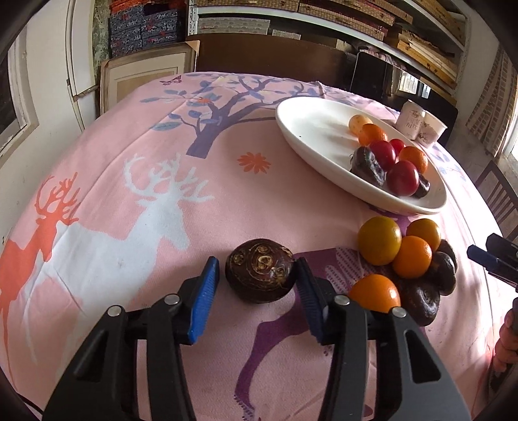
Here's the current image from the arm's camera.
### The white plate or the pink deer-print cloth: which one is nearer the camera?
pink deer-print cloth

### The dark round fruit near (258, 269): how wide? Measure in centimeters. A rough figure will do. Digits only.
4

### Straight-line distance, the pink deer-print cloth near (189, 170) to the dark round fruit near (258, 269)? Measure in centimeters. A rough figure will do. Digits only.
12

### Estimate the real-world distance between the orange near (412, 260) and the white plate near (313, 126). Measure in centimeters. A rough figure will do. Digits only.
22

